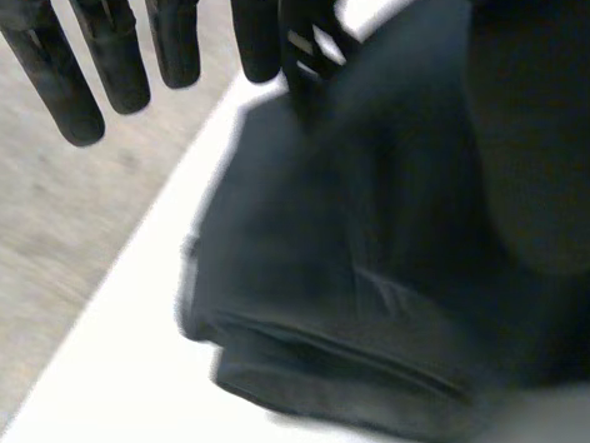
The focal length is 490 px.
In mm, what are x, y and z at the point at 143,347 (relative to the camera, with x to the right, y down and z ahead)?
(-141, 116, 443)

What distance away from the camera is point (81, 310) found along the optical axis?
0.68 m

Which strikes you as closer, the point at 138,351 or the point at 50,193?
the point at 138,351

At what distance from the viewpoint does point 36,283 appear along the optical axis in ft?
2.13

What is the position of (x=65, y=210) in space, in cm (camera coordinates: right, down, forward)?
(-32.9, -1.5, 68.0)

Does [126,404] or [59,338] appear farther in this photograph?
[59,338]

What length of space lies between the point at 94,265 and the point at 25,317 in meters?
0.11

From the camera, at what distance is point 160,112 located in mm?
779

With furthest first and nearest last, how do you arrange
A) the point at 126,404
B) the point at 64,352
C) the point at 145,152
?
the point at 145,152 > the point at 64,352 > the point at 126,404

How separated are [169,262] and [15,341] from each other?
283mm

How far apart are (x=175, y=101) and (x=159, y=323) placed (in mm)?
458

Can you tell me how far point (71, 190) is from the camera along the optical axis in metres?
0.69

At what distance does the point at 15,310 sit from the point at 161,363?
13.71 inches

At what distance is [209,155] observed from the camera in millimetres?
684

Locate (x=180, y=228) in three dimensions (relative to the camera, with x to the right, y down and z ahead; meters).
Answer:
(-0.135, 0.008, 0.571)

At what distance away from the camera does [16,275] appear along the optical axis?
63.5 centimetres

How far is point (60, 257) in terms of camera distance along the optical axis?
0.67m

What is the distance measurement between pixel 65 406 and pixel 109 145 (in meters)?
0.39

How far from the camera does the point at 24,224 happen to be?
64.6 centimetres

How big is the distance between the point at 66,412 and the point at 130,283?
16.3 cm

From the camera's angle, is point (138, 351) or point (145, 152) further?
point (145, 152)

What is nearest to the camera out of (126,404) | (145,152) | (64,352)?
(126,404)

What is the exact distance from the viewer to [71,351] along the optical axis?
59.9cm
